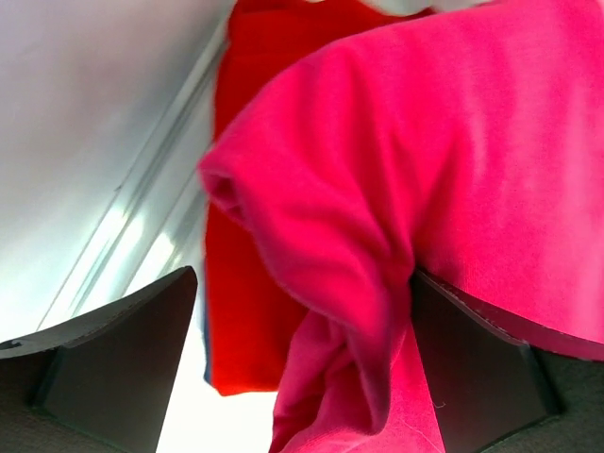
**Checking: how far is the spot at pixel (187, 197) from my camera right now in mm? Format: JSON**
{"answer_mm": 236}

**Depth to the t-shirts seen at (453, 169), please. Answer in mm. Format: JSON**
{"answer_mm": 124}

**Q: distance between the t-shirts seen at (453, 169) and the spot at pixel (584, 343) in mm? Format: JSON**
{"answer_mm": 67}

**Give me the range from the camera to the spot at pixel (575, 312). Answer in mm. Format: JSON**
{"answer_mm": 134}

